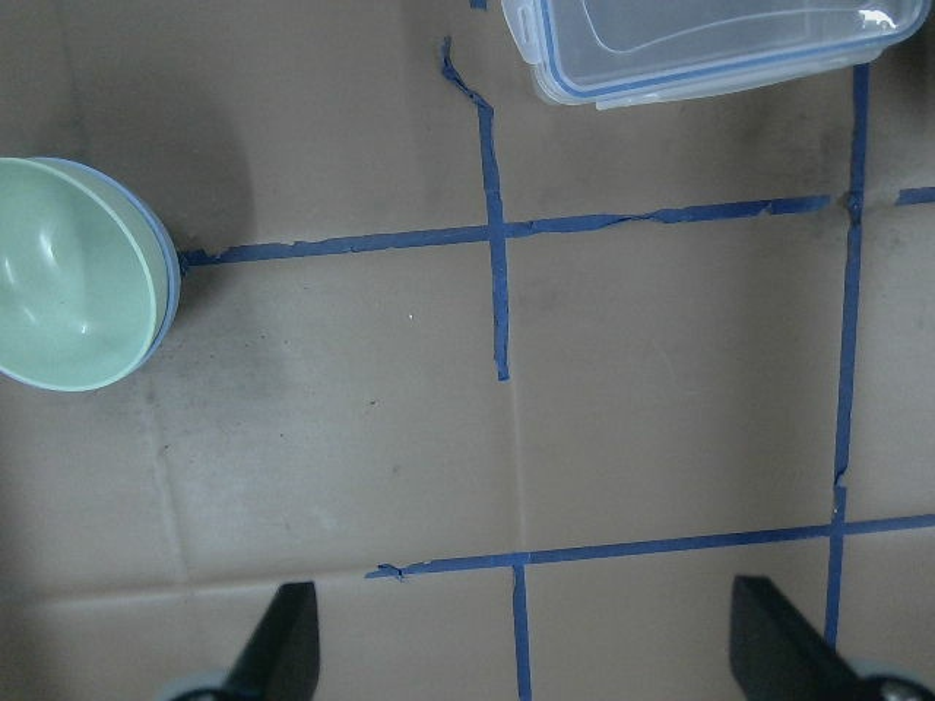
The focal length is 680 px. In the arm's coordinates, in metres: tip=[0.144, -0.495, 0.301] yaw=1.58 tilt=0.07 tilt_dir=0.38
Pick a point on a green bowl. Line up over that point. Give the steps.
Green bowl: pixel (82, 263)
Going straight down, the gripper lands at: (478, 359)
Offset right in the picture ≈ -0.246 m
Offset up in the picture ≈ 0.071 m
Picture right, in the arm's axes = (cos(yaw), sin(yaw)) = (cos(1.58), sin(1.58)) = (-0.009, 1.000)
Picture up, in the arm's axes = (-sin(yaw), cos(yaw)) = (-1.000, -0.009)
Move = offset right × picture right + offset up × picture up = -0.246 × (-0.009, 1.000) + 0.071 × (-1.000, -0.009) = (-0.069, -0.247) m
New position = tip + move = (0.144, -0.495) + (-0.069, -0.247) = (0.075, -0.742) m
Length of the move = √((-0.069)² + (-0.247)²) = 0.256 m
Already lined up (within 0.02 m)? 0.256 ≥ 0.02, so no
